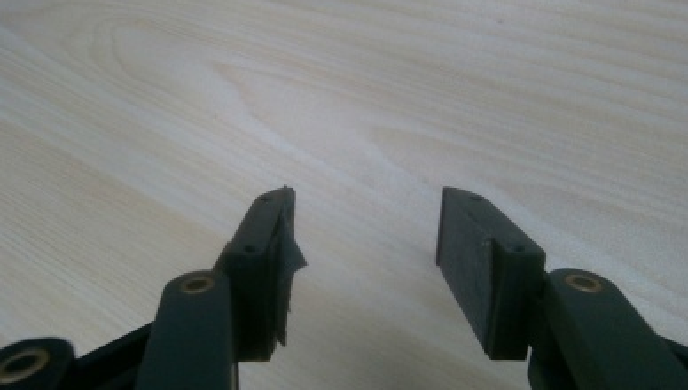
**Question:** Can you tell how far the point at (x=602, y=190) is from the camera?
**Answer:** About 137 mm.

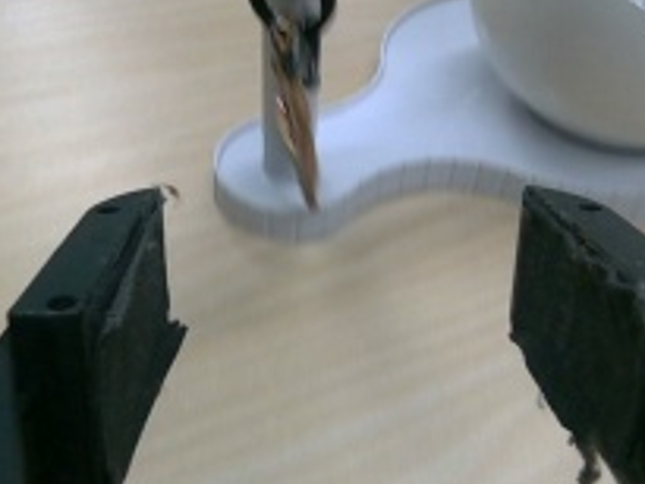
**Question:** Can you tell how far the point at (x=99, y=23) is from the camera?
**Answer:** About 349 mm.

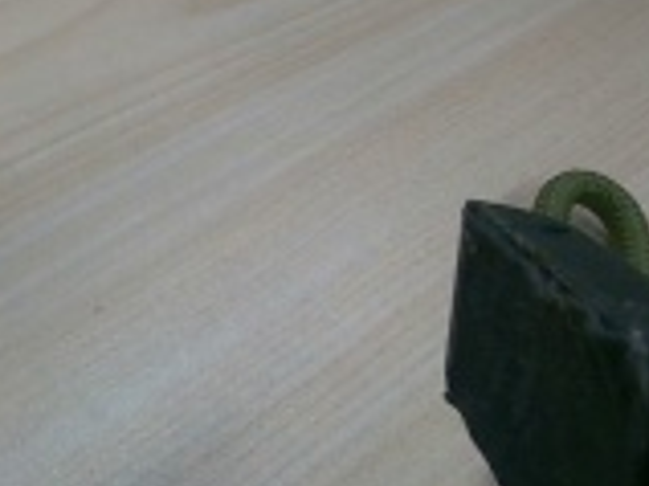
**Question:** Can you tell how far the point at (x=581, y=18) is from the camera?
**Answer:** About 250 mm.

